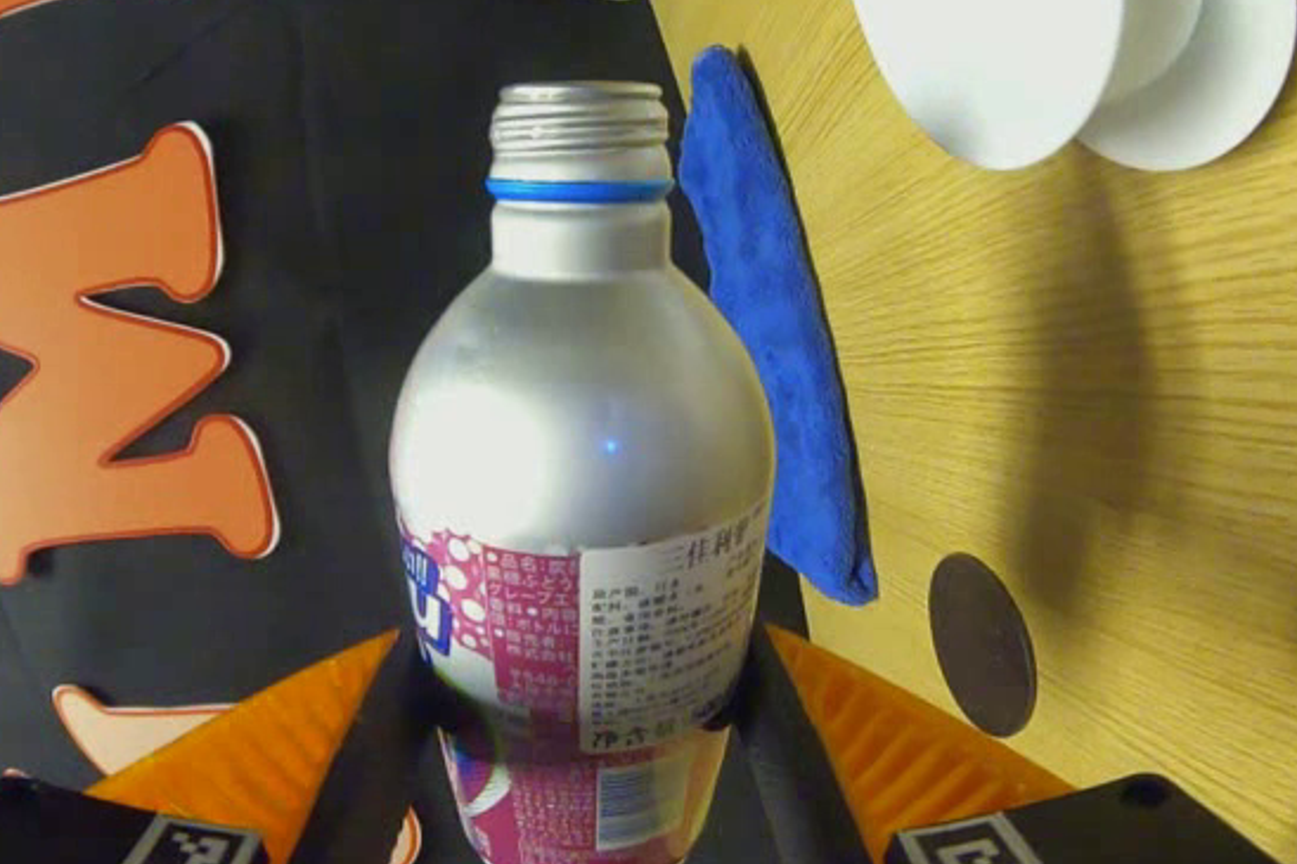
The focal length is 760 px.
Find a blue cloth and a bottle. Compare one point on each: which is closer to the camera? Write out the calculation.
Blue cloth: at (732, 176), depth ~ 42.8 cm
Bottle: at (585, 413), depth ~ 9.1 cm
Depths: 9.1 < 42.8
Closer: bottle
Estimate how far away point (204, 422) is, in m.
0.509
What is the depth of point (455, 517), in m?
0.095
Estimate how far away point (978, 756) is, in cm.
8.1
